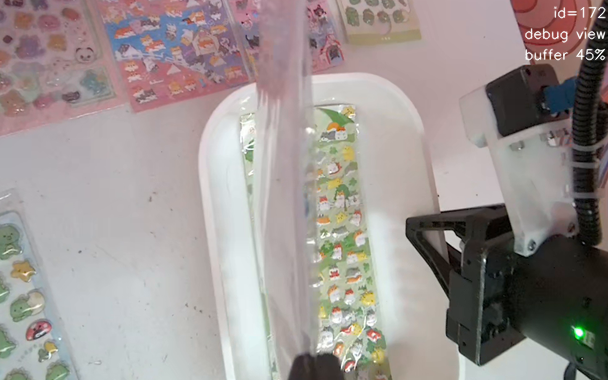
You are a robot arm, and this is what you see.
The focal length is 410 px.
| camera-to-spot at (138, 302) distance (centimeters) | 29 |
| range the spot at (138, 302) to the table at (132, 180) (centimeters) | 8 |
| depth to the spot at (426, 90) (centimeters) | 43 |
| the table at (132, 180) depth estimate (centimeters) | 30 |
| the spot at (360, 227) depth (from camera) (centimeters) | 37 |
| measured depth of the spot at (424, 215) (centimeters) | 30 |
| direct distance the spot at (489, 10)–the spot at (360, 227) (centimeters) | 32 |
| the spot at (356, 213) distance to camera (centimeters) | 37 |
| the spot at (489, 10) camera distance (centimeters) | 49 |
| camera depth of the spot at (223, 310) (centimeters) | 30 |
